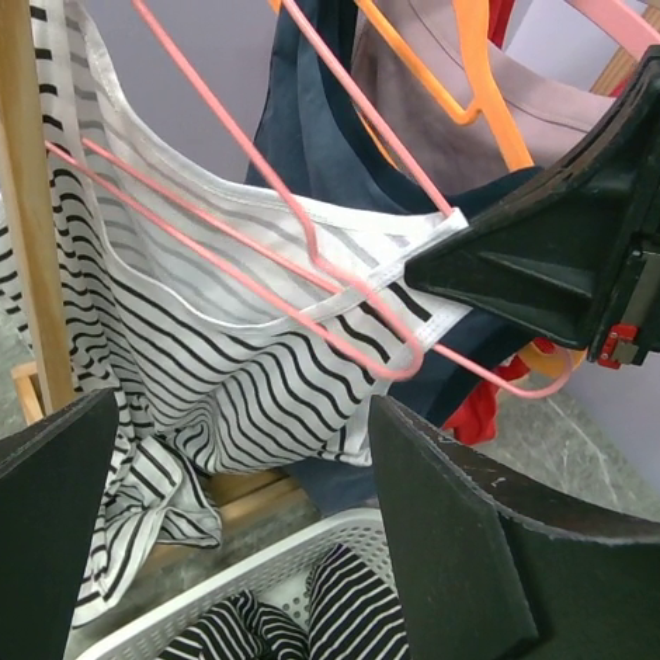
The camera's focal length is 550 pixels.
The remaining forward travel before the fingers are even with the navy garment at (313, 139) is 26.7 cm.
The remaining forward travel before the fingers are even with the striped cloth at (223, 386) is 15.1 cm.
The remaining forward travel before the fingers are even with the white basket at (273, 575) is 6.9 cm.
The left-right offset of the striped cloth at (223, 386) with respect to the end effector is 2.5 cm to the left.
